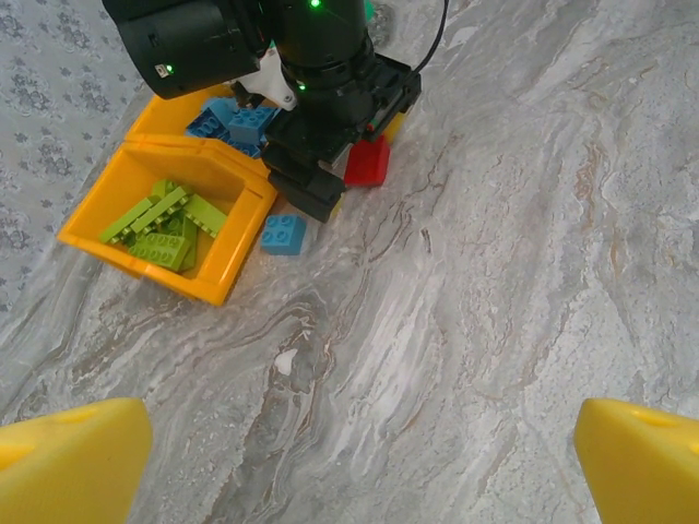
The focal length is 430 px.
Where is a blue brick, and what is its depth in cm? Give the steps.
Position in the image: (284, 234)
Edges: (261, 234), (305, 234)
Size in pixels = 305 - 261 = 44 px
True size ≈ 3.9 cm
Distance = focal length · true size / size in pixels = 430 · 3.9 / 44 = 38.1 cm
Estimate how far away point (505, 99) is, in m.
0.377
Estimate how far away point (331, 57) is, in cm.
24.7
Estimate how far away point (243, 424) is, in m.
0.332
